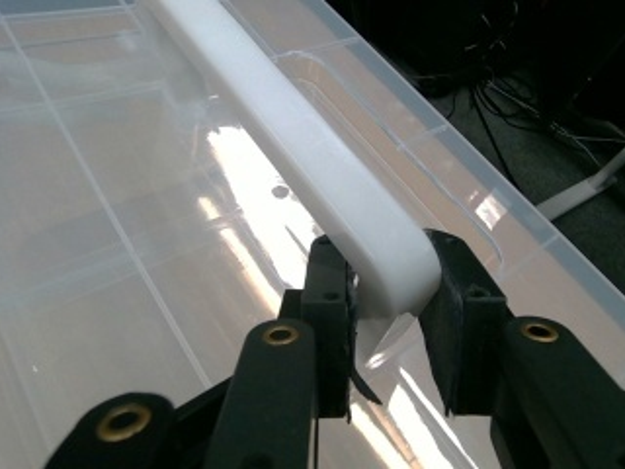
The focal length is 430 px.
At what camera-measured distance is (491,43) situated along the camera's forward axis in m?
1.465

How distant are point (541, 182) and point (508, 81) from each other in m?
0.544

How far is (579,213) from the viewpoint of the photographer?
51.94 inches

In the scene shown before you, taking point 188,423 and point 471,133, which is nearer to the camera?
point 188,423

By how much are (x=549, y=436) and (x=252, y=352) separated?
43 mm

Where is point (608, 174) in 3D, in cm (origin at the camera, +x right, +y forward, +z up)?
(99.2, 133.2, 20.0)

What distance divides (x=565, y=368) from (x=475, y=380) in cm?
2.0

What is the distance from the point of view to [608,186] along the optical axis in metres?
1.405

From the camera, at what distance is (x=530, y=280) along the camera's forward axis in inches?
11.82

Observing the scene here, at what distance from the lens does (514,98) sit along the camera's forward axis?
5.224ft

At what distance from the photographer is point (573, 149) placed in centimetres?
151.0

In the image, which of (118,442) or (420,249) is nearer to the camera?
(118,442)

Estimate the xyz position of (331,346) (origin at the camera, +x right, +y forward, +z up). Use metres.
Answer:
(0.004, 0.077, -0.020)

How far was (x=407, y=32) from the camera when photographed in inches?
59.67

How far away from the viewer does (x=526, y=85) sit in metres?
1.658

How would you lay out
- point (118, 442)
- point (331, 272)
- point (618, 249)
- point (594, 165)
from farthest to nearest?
point (594, 165) > point (618, 249) > point (331, 272) > point (118, 442)

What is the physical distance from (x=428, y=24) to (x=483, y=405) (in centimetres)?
159.4
